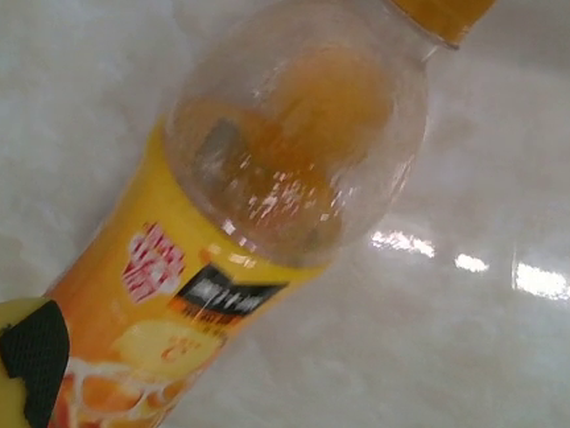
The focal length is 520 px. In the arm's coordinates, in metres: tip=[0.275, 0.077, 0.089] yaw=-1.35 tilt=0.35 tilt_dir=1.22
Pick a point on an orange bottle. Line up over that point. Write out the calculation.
Orange bottle: at (286, 161)
Where the gripper would land: (391, 189)
Error right in the image ≈ -0.020 m
Error up in the image ≈ 0.020 m
Image right, in the arm's axes = (cos(yaw), sin(yaw)) = (cos(-1.35), sin(-1.35)) = (0.219, -0.976)
Image up, in the arm's axes = (-sin(yaw), cos(yaw)) = (0.976, 0.219)
Move = error right * image right + error up * image up = -0.020 * (0.219, -0.976) + 0.020 * (0.976, 0.219) = (0.015, 0.024) m
New position = tip + move = (0.275, 0.077) + (0.015, 0.024) = (0.290, 0.101) m
Length of the move = sqrt(0.015^2 + 0.024^2) = 0.028 m
Lined up before moving (within 0.02 m)? 0.028 >= 0.02, so no
